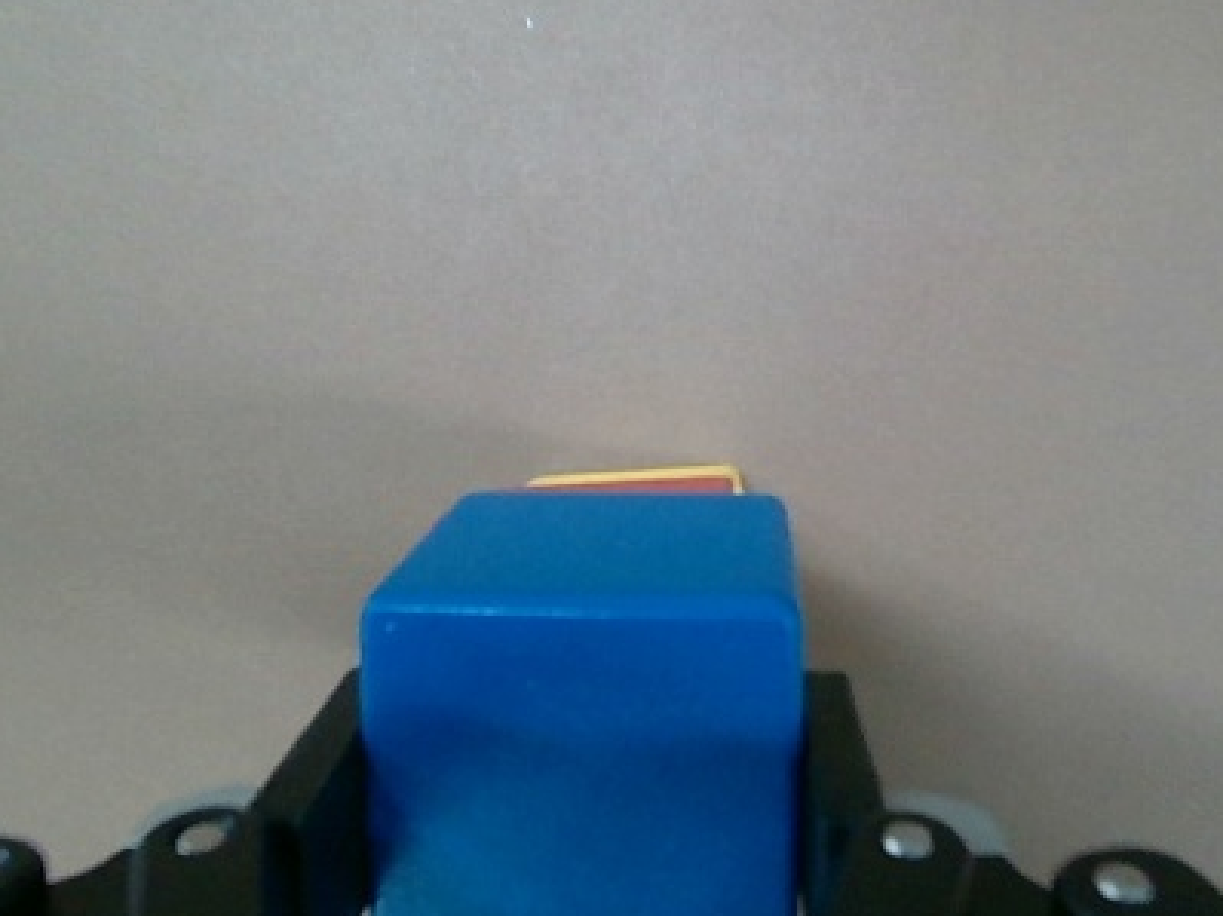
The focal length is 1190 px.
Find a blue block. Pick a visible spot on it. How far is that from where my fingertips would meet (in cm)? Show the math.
Where the fingertips would meet: pixel (603, 736), depth: about 16.4 cm
Blue block: pixel (583, 660), depth: about 12.8 cm
Ahead = object depth - fingertip depth = 12.8 - 16.4 = -3.6 cm
Right of the fingertips: about 0.0 cm
Down from the fingertips: about -2.1 cm
Total distance = sqrt(ahead^2 + right^2 + down^2) = sqrt((-3.6)^2 + 0.0^2 + (-2.1)^2) = 4.2 cm
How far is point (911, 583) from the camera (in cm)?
28.0
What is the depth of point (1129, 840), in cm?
27.6
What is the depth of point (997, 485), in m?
0.281
